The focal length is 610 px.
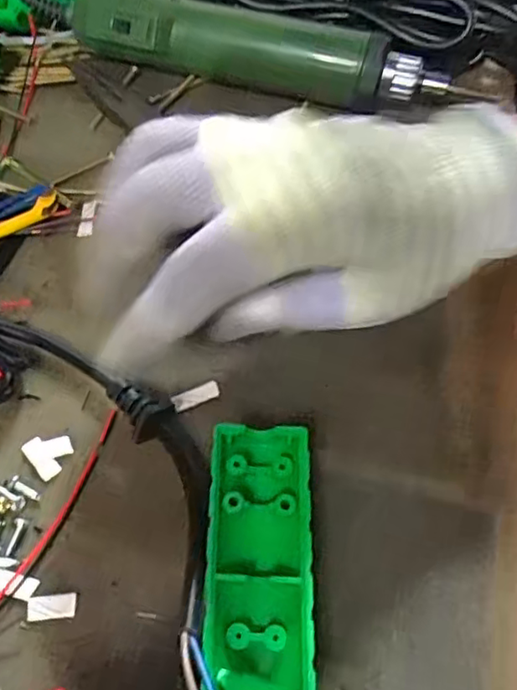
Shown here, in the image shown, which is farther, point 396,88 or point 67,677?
point 396,88

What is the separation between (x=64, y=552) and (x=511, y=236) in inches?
7.90

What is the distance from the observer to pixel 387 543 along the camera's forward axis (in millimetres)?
235

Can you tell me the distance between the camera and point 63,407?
0.26 metres

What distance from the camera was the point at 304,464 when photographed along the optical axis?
0.696 ft

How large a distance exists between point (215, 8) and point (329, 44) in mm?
68

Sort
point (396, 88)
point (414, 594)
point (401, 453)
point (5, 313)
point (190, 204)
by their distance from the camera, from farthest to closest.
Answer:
point (396, 88), point (5, 313), point (401, 453), point (414, 594), point (190, 204)

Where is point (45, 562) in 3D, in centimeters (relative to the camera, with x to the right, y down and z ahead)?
(-8.0, 8.1, 22.4)

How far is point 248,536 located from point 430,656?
76 mm

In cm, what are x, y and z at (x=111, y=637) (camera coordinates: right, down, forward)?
(-5.2, 10.2, 21.2)

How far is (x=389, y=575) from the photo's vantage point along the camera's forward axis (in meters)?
0.23

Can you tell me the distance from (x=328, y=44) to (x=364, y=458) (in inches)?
8.91

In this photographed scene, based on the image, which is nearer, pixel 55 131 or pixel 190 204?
pixel 190 204

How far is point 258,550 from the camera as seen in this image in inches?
8.27

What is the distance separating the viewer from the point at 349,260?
19.6 cm

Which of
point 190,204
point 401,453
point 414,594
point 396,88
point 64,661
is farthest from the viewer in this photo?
point 396,88

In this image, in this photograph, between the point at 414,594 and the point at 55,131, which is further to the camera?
the point at 55,131

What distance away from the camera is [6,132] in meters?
0.34

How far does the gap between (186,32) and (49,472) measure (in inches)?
9.99

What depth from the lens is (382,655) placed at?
0.712ft

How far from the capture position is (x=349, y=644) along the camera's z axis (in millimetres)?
217

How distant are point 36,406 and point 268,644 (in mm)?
134

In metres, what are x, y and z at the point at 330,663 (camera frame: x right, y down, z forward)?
(0.024, 0.108, 0.212)
